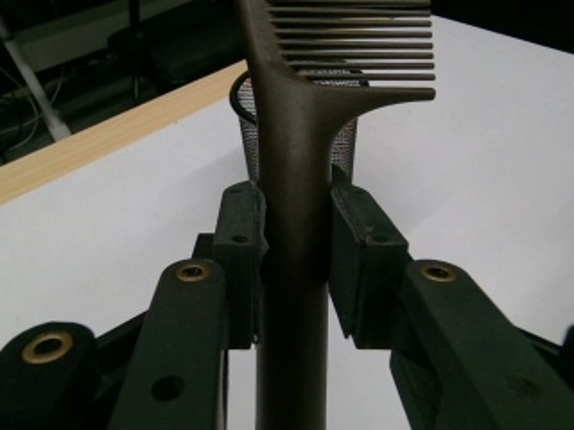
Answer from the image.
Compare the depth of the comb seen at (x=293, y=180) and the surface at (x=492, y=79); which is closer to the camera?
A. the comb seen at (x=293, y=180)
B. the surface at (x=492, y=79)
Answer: A
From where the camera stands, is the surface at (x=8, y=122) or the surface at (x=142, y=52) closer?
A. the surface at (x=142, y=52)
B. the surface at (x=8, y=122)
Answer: A
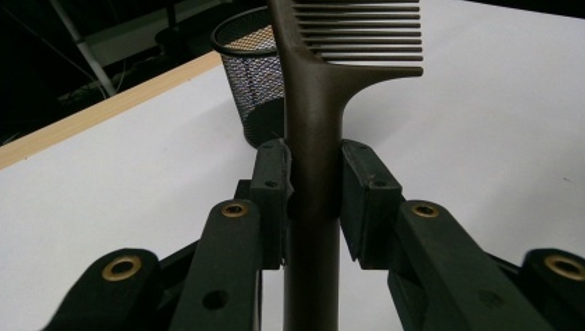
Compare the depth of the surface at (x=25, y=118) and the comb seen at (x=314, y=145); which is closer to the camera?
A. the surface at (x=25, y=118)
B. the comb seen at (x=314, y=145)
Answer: B
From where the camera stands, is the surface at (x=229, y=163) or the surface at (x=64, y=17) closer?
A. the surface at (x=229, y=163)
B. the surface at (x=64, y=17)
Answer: A
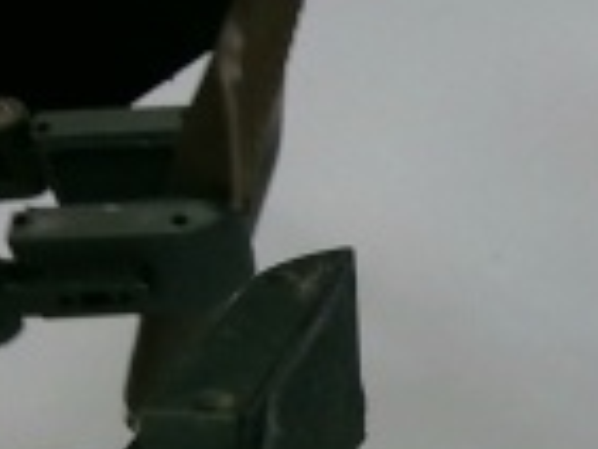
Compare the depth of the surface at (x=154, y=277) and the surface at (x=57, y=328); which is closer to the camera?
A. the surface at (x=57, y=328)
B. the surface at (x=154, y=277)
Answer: B
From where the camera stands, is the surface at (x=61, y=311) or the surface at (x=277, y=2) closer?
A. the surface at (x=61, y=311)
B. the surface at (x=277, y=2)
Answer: B
